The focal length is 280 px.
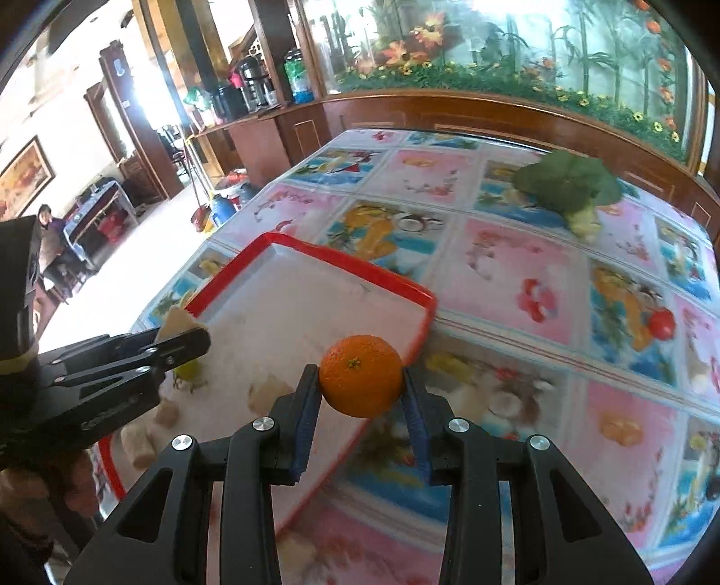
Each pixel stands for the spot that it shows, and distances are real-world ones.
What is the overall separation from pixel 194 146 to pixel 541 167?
6.836 ft

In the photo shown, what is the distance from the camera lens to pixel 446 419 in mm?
81

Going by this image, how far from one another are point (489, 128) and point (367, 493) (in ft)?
3.857

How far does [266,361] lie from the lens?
0.210 m

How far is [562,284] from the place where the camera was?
0.660ft

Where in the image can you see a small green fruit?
(188, 369)

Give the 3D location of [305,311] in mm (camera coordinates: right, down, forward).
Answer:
(-44, 10, 235)

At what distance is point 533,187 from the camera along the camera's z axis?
0.256 metres

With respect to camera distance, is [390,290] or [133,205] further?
[133,205]

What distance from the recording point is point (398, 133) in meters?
0.432

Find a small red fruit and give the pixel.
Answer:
(662, 324)

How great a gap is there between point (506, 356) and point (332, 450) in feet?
0.448

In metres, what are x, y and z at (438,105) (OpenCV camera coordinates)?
(0.322, -0.774, 0.864)

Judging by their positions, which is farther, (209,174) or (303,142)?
(209,174)

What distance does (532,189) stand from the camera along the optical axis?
0.852ft

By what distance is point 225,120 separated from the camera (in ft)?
4.017

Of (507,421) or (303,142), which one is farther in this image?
(303,142)

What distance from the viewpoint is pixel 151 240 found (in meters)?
2.135

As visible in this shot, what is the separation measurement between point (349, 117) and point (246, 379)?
1.288 m
